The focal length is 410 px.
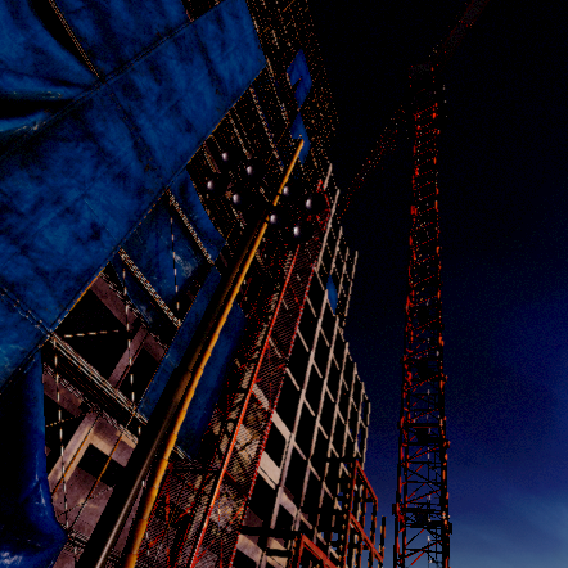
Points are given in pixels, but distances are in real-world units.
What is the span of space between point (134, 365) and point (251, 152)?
1659cm

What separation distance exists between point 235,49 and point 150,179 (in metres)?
12.6

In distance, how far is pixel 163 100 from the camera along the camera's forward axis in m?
18.4

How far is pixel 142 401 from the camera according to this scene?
14.6 meters

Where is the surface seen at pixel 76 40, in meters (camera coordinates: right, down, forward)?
(-6.58, -7.70, 14.77)

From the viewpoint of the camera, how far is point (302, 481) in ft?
100

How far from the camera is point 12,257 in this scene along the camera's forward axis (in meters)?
11.5

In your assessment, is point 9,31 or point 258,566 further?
point 258,566

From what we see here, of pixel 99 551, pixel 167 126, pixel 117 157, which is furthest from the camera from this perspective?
pixel 167 126

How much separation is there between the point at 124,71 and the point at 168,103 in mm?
2434

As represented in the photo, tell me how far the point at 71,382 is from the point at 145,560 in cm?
727

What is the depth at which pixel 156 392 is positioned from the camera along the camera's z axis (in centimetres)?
1533

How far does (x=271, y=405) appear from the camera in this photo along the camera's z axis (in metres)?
21.3

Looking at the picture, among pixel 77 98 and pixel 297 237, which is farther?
pixel 77 98

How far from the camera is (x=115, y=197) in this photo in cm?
1506

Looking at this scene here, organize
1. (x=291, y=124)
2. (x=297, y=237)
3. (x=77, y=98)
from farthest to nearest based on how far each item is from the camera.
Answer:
1. (x=291, y=124)
2. (x=77, y=98)
3. (x=297, y=237)

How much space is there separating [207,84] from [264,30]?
74.9ft

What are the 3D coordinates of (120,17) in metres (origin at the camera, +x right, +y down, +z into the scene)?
(-5.89, -9.60, 16.77)

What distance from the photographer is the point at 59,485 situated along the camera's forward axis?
1329cm

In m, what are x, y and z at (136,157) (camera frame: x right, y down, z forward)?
(-5.38, -4.57, 16.38)

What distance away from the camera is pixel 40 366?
11514 mm

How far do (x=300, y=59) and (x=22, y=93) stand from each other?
4235 cm

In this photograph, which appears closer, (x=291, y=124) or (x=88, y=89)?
(x=88, y=89)
